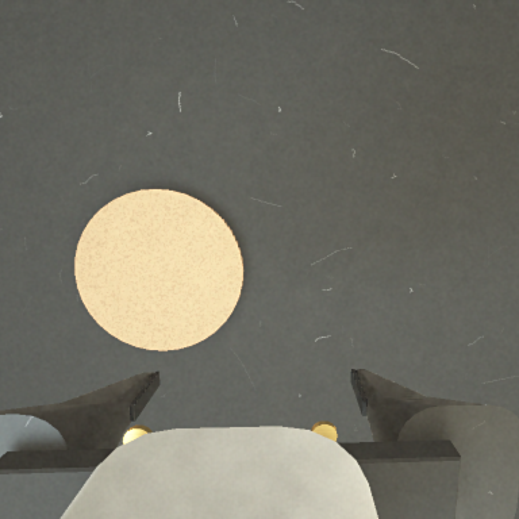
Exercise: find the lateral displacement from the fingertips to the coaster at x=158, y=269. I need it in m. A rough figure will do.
Left 0.06 meters
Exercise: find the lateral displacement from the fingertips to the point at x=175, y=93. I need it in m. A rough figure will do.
Left 0.05 meters
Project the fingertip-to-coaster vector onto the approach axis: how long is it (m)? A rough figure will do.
0.08 meters
